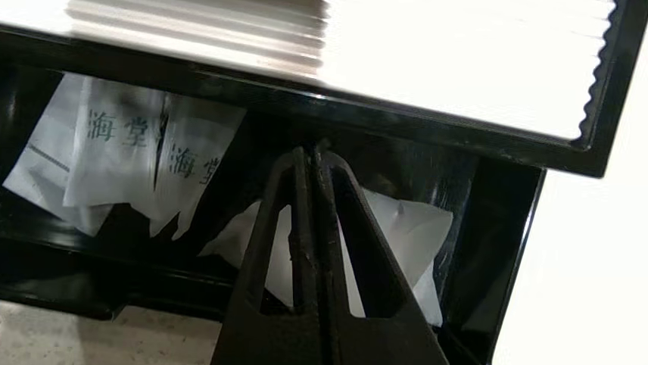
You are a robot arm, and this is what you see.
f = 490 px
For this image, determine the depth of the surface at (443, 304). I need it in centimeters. 19.6cm or so.
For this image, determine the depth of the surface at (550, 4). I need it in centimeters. 14.7cm or so.
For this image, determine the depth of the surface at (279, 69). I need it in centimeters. 13.5cm or so.
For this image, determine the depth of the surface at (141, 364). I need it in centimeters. 20.5cm or so.
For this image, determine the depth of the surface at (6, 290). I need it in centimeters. 14.4cm or so.
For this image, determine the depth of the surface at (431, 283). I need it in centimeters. 18.9cm or so.
